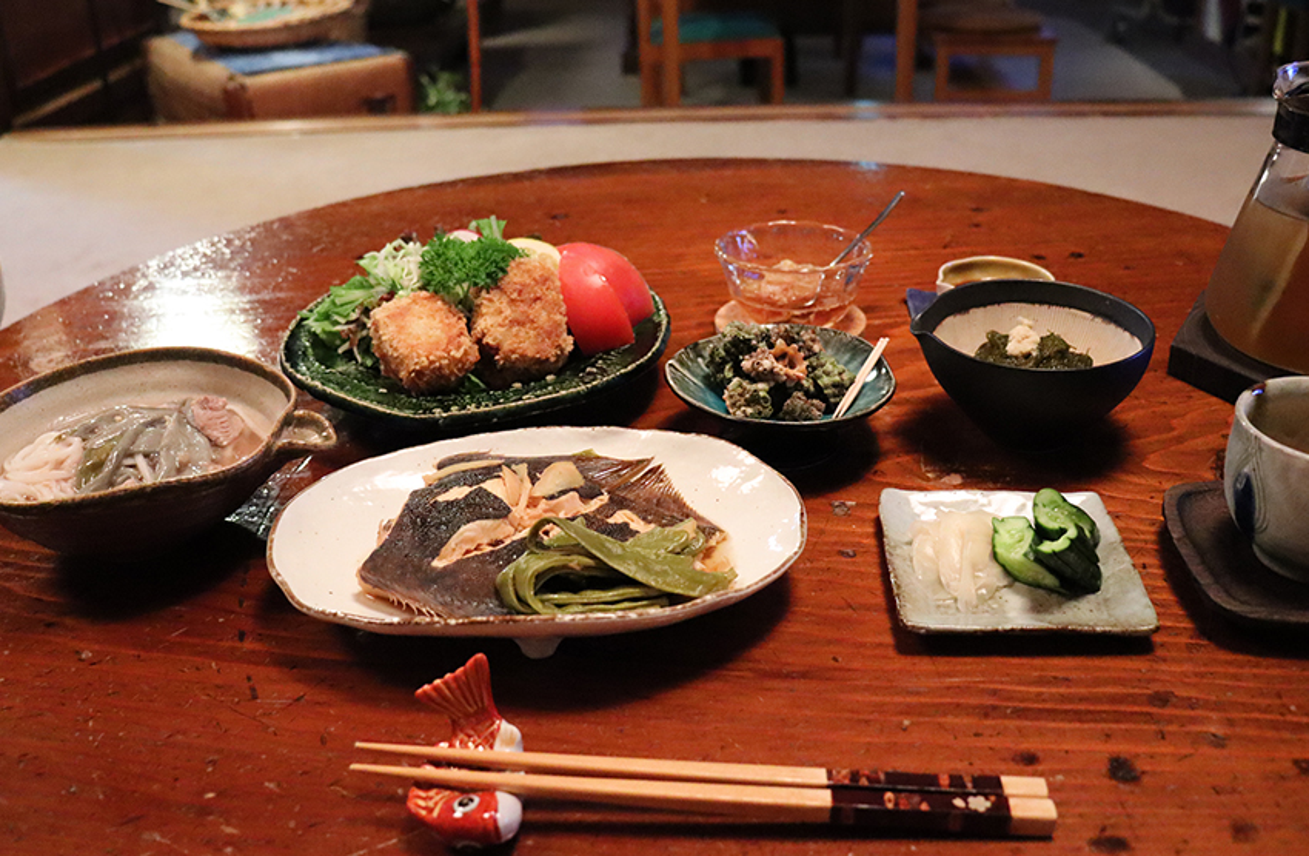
How far is it from the wooden chopstick located at (763, 801) over to point (119, 535), in m? Leave out the unit.
Answer:
0.299
Is the oval white plate located at (388, 479) nearer than 1 metre to the camera or not? (Y/N)
Answer:
Y
The square ceramic plate located at (1009, 599) — depth, in m? Leave out the unit.
Answer:
0.602
From this vantage point, how far off is the pickled green vegetable located at (604, 570), in m? Leave out the unit.
Answer:
0.595
